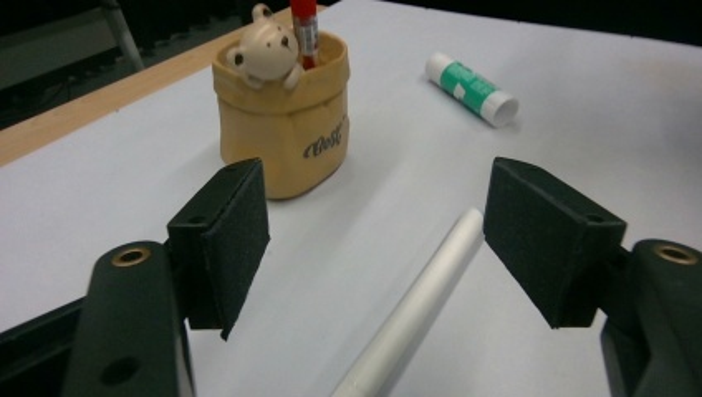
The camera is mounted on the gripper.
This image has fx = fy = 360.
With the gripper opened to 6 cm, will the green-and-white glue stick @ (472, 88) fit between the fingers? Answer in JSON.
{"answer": true}
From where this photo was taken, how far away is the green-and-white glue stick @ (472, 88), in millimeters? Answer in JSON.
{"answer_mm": 288}
